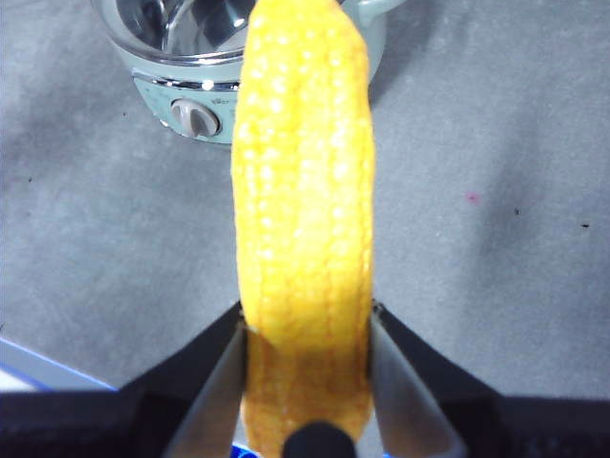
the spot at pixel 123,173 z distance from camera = 0.455 meters
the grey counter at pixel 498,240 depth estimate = 0.358 meters
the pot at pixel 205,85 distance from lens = 0.324 meters
